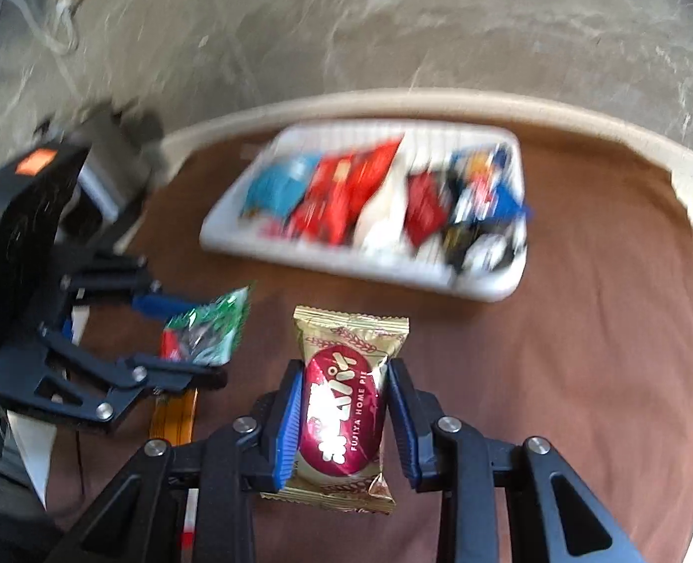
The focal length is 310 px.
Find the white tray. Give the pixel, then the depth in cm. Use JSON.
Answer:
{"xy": [488, 284], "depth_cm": 17.0}

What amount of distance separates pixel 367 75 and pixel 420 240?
235mm

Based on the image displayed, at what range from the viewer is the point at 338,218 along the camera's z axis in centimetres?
20.5

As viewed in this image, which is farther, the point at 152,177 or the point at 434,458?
the point at 152,177

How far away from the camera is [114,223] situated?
0.36m

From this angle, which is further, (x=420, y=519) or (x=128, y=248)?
(x=128, y=248)

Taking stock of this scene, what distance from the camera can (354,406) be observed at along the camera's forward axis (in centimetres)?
10.4

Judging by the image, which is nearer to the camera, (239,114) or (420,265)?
(420,265)

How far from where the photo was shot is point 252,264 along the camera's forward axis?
0.864ft

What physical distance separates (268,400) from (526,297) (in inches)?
7.11

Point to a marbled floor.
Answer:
(344,21)

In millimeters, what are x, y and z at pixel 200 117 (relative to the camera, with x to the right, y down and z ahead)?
(-240, -273, 409)

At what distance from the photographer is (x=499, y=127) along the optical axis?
0.28 metres

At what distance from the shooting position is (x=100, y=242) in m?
0.35

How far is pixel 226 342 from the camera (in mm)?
141

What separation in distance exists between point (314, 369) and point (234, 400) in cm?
11.4

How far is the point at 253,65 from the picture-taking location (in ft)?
1.05

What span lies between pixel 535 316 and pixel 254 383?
0.650 feet

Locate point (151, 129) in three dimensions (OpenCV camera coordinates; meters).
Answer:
(-0.375, -0.297, 0.446)

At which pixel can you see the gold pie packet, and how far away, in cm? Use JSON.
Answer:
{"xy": [344, 408], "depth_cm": 10.4}
